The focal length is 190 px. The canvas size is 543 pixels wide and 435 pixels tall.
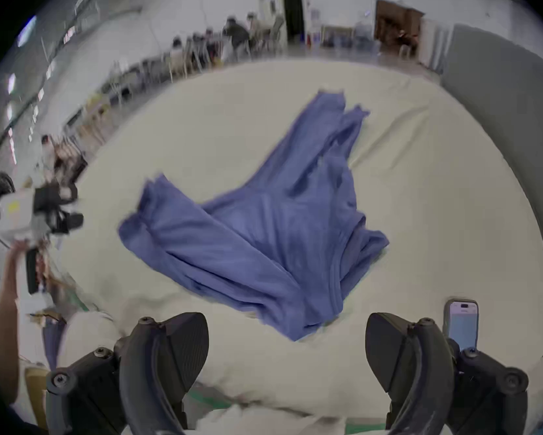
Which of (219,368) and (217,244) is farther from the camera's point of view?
(217,244)

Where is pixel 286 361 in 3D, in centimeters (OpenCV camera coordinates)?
(1.6, 17.5, 18.1)

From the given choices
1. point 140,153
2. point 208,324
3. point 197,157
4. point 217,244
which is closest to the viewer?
point 208,324

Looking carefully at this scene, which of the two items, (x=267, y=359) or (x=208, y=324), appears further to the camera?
(x=208, y=324)

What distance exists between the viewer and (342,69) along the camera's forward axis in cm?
71.9

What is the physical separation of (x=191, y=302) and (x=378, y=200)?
33.9cm

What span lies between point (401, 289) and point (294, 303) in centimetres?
14.9

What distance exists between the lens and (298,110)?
473mm

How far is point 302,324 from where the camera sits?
192 millimetres

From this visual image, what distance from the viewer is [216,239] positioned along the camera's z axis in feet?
0.892

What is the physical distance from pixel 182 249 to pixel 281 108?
18.17 inches

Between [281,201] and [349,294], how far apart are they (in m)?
0.171

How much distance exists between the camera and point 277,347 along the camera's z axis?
0.630 feet

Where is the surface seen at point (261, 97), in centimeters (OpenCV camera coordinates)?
(-4.3, -42.1, 57.1)

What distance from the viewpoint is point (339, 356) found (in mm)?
172

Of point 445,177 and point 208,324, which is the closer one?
point 208,324

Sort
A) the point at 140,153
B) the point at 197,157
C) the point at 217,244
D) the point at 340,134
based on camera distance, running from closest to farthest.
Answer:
the point at 217,244, the point at 340,134, the point at 197,157, the point at 140,153

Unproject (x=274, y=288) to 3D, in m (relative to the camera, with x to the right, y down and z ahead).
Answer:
(0.003, 0.089, 0.222)

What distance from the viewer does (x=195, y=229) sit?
28.5cm

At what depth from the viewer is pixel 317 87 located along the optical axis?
0.567 m

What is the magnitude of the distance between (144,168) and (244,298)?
1.644ft

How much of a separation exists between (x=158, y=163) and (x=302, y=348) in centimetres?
55.9

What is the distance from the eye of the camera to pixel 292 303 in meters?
0.207
